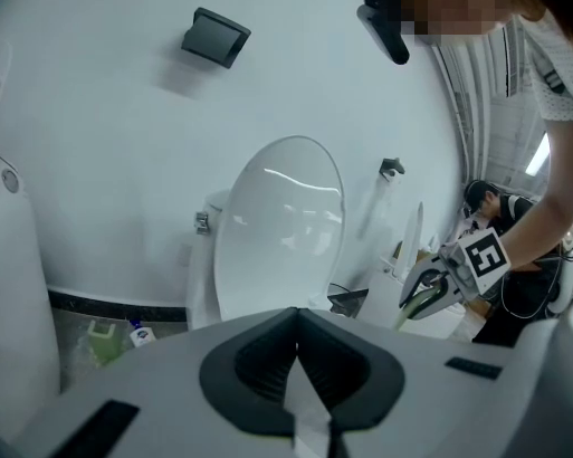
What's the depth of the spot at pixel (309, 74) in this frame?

526 millimetres

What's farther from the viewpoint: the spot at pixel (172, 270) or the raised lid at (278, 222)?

the spot at pixel (172, 270)

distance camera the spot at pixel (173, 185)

473 millimetres

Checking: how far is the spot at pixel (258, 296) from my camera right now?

380 millimetres

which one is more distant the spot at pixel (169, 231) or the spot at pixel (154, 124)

the spot at pixel (169, 231)

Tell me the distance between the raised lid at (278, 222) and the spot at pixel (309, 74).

631 millimetres

